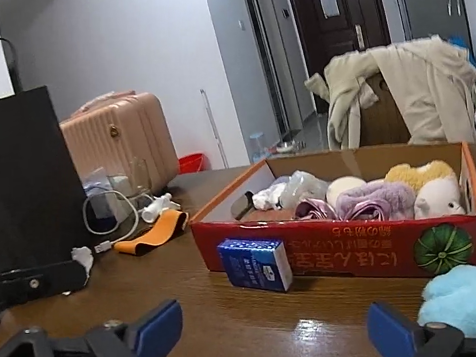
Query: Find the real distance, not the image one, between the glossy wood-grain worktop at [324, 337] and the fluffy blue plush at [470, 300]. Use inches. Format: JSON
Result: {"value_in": 5.2}
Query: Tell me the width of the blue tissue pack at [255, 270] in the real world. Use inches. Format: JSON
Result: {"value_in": 3.0}
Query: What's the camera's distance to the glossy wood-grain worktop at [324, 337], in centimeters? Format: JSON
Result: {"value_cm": 31.4}
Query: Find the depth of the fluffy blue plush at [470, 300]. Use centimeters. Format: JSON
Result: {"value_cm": 25.5}
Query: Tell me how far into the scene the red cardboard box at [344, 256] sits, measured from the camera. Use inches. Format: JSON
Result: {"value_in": 14.6}
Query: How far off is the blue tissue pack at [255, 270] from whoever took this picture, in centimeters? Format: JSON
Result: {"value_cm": 38.7}
